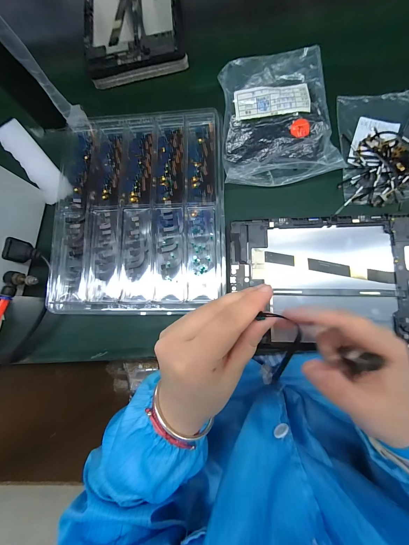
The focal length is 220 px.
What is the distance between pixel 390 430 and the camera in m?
0.154

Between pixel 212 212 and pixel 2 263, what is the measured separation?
10.93 inches

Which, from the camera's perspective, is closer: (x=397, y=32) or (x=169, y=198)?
(x=169, y=198)

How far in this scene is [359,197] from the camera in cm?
28.5

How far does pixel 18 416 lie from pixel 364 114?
0.918 metres

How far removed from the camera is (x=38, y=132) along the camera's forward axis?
0.353 m

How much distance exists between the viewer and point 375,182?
28.4 cm

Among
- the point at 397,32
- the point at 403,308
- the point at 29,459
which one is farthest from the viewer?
the point at 29,459

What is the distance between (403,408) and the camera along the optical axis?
15.6cm

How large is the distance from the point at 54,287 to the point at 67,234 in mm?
73

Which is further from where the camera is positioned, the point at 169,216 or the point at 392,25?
the point at 392,25

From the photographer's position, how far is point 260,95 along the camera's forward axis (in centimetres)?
29.4

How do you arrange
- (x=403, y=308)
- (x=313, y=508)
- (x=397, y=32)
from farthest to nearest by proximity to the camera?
(x=397, y=32)
(x=403, y=308)
(x=313, y=508)

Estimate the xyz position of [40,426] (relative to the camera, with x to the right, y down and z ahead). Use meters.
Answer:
(-0.426, 0.400, 0.583)

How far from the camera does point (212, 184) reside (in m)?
0.300

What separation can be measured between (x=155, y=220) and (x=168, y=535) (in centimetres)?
33.2

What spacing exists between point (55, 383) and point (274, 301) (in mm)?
684

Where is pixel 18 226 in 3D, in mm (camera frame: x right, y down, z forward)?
(-255, -63, 306)

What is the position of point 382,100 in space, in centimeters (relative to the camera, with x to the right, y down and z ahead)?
(23.7, -23.0, 29.9)

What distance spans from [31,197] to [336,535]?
481 millimetres

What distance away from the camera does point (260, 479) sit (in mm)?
216

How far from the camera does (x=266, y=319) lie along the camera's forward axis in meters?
0.148

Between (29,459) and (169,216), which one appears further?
(29,459)
